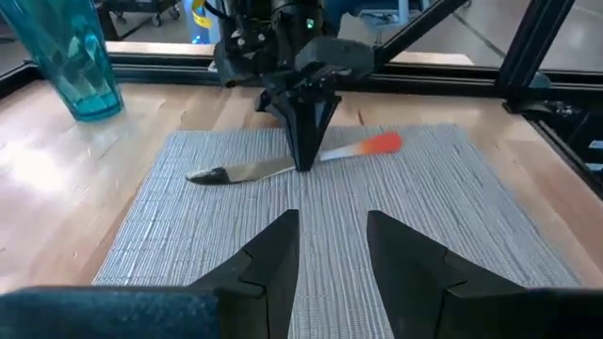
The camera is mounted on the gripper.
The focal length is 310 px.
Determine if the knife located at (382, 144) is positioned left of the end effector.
No.

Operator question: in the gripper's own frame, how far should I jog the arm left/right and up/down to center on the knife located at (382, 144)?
3.1 inches right, 1.3 inches down.

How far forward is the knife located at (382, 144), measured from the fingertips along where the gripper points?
Approximately 9.7 inches.

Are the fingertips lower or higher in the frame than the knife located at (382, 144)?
Lower.

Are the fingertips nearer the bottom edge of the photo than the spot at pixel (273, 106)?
Yes.

